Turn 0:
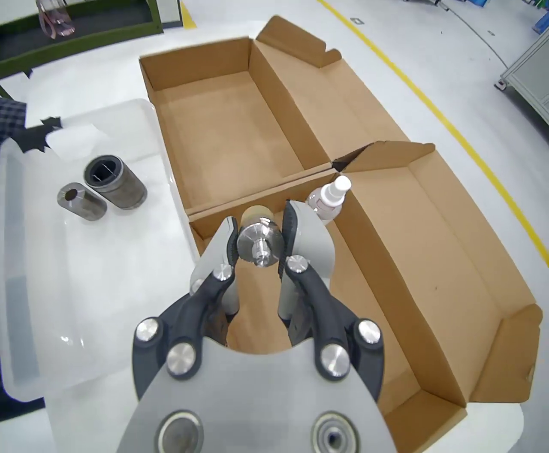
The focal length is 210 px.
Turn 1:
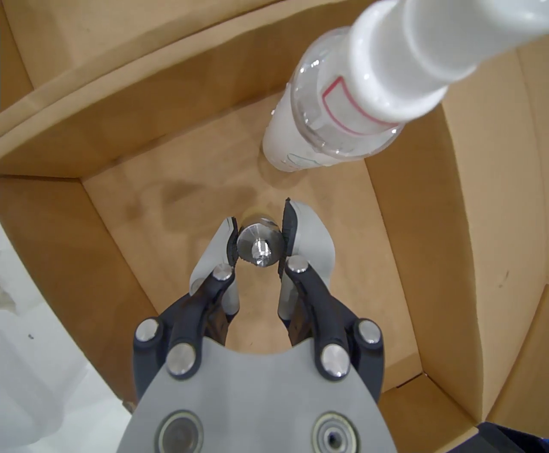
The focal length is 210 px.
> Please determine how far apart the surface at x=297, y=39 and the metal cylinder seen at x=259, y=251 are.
Roughly 108 millimetres in a straight line.
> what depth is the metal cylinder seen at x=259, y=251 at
The camera is 102 millimetres from the metal cylinder seen at x=259, y=251.
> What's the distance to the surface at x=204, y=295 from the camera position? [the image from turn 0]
Depth: 78 millimetres.
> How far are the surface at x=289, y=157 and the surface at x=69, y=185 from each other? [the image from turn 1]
Around 148 millimetres, point to point.
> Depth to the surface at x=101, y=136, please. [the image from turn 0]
About 280 millimetres from the camera.
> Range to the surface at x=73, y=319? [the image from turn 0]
That's 251 millimetres.
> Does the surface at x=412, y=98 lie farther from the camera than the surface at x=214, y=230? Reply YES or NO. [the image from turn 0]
YES
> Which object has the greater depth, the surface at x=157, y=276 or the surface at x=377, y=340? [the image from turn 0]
The farther one is the surface at x=157, y=276.
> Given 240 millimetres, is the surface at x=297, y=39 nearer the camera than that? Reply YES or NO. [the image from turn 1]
YES
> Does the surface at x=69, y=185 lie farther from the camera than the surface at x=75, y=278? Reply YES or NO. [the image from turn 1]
YES
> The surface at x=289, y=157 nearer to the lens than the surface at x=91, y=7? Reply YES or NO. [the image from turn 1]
YES
